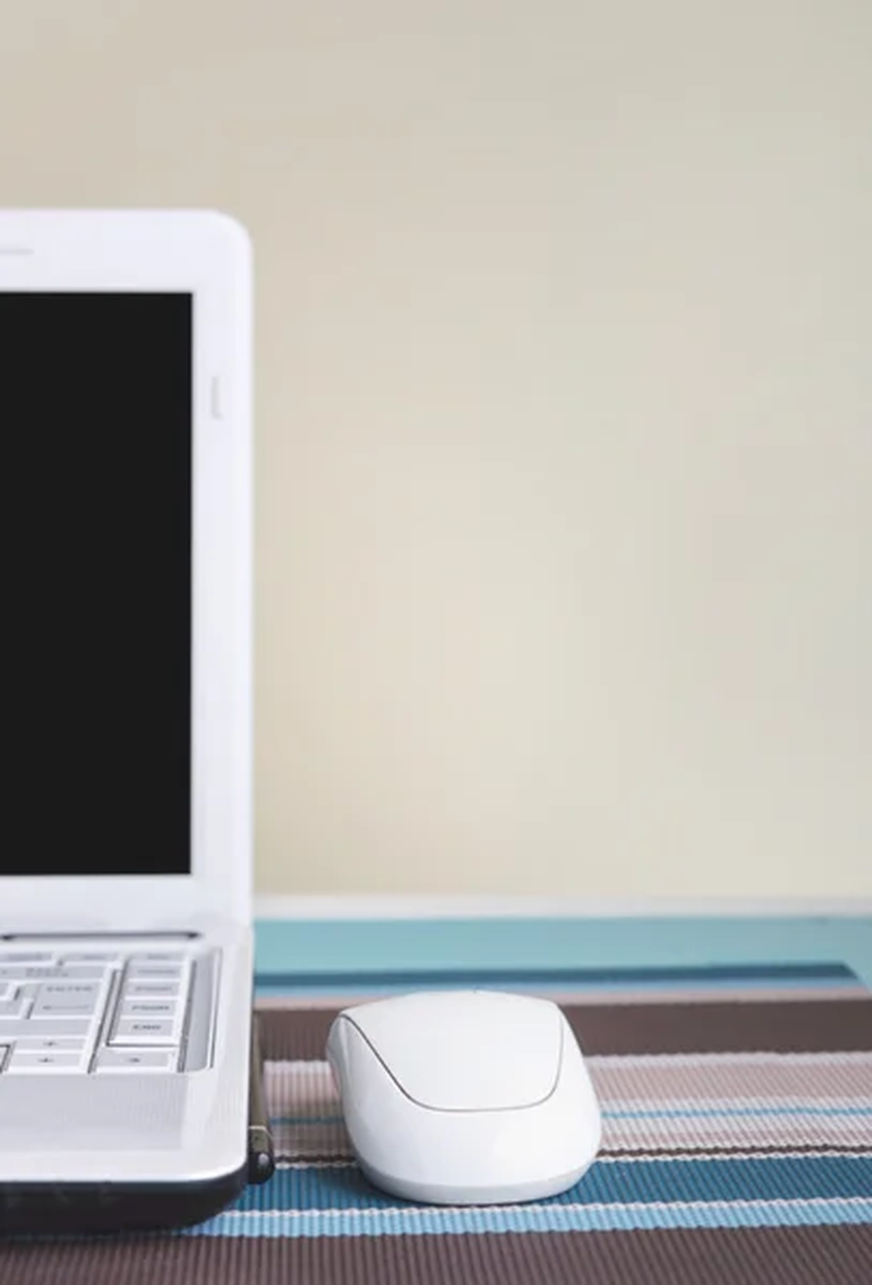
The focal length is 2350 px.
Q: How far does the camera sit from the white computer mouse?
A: 52.3 cm
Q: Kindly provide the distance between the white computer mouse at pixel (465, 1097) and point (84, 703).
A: 17.8 cm
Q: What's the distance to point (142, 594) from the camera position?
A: 64.2 cm
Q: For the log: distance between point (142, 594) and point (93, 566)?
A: 1.5 cm
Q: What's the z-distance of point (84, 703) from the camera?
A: 64.1 cm
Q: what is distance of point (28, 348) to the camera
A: 63.8 cm
